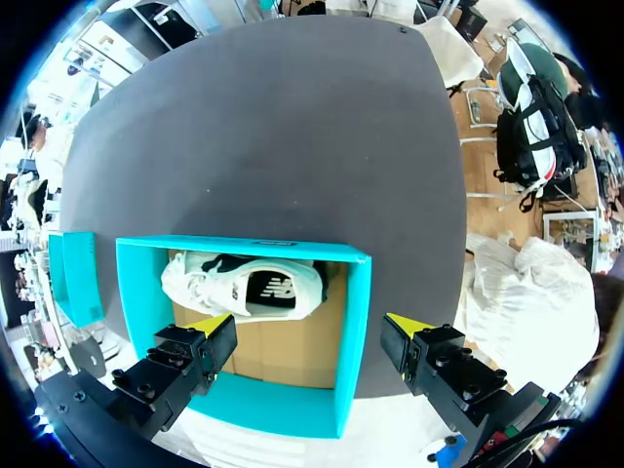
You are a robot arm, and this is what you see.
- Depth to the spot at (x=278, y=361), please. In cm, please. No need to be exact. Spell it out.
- thirty-four centimetres
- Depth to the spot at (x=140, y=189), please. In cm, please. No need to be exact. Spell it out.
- thirty-six centimetres
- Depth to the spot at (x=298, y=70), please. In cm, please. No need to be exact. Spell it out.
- thirty-three centimetres
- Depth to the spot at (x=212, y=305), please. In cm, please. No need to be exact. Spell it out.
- twenty-five centimetres
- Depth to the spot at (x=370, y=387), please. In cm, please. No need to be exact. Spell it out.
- thirty-four centimetres
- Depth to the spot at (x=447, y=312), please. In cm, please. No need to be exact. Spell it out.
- thirty-two centimetres
